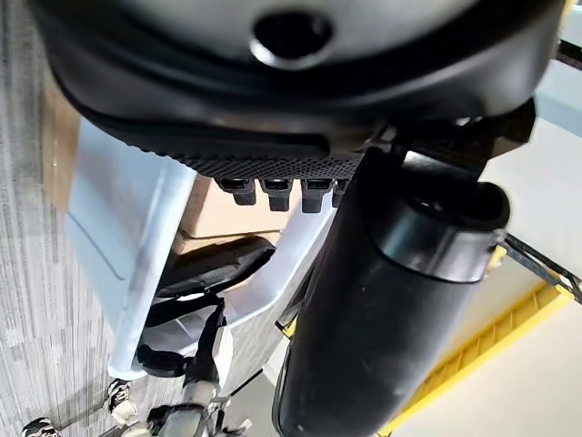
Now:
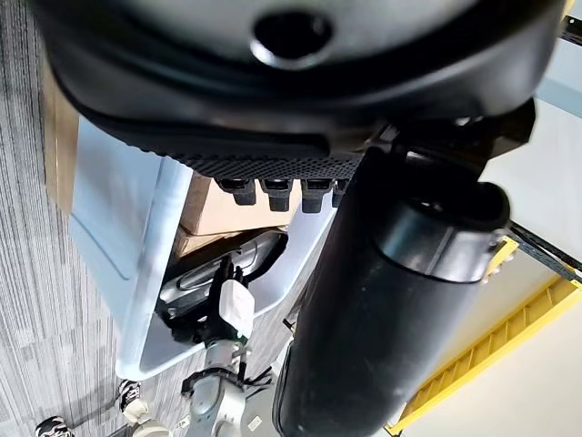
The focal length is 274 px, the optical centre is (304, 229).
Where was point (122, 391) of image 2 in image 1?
[111, 393]
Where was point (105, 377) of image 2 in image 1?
[94, 378]
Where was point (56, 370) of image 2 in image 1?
[45, 371]
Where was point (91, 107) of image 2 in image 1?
on the gripper
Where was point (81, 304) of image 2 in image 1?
[72, 304]
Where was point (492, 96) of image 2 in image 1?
on the gripper
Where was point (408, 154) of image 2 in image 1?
on the gripper
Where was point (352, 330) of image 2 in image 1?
on the gripper
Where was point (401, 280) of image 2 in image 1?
on the gripper
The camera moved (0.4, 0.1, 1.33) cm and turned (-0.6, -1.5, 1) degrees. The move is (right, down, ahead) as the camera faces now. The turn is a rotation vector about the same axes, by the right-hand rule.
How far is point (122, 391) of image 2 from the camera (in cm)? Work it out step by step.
Same point in image 1: (111, 393)
Lens distortion: small
Corrected for the turn = (111, 393) rotated by (0.6, 1.5, -1) degrees = (125, 389)
Parallax in x = 125 − 122 = 3 px, too small to triangulate
Depth by eye ≈ 117.2 cm
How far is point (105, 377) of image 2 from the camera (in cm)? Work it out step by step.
Same point in image 1: (94, 378)
Lens distortion: small
Corrected for the turn = (94, 378) rotated by (0.6, 1.5, -1) degrees = (109, 375)
Parallax in x = 109 − 105 = 4 px, too small to triangulate
Depth by eye ≈ 106.2 cm
